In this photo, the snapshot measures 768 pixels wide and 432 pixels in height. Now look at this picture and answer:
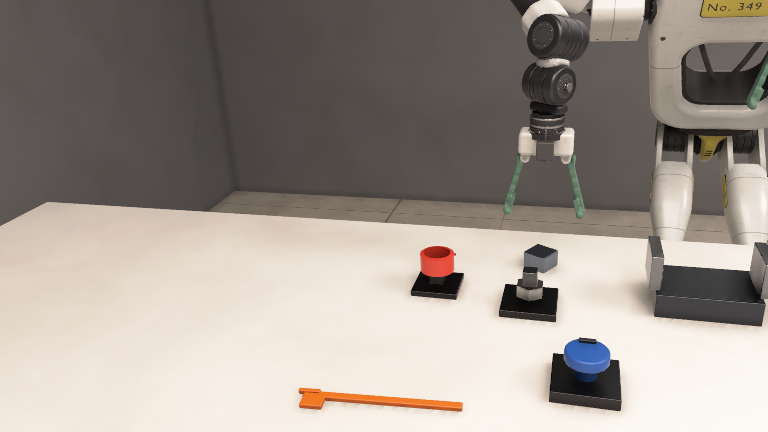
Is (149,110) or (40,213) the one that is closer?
(40,213)

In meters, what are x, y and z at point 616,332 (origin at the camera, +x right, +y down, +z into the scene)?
(0.396, 0.199, 1.126)

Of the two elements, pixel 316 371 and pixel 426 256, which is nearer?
pixel 316 371

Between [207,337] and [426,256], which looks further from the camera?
[426,256]

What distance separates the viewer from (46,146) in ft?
8.499

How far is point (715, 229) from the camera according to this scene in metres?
3.159

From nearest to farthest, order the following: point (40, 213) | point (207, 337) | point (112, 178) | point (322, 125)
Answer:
point (207, 337) → point (40, 213) → point (112, 178) → point (322, 125)

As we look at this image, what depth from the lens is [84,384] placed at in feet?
3.537

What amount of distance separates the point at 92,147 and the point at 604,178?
2447 millimetres

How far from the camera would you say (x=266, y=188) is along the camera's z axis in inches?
156.56

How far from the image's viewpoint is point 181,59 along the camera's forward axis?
3.428 m

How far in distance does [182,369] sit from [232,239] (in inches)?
20.26

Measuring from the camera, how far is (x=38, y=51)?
252.6cm

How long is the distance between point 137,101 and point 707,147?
2.445 meters

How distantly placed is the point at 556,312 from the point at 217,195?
2.982 m

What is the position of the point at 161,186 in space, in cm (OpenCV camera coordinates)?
(-111.9, -14.8, 332.4)

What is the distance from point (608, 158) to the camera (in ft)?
10.965

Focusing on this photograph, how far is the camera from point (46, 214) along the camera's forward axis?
1.799 meters

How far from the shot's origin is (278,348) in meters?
1.141

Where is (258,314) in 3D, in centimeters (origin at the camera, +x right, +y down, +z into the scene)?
(-23.7, 18.6, 124.9)

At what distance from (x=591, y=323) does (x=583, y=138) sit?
234.8cm

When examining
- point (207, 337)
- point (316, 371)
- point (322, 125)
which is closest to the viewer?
point (316, 371)

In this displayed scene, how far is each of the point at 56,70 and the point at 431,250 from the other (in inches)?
79.54
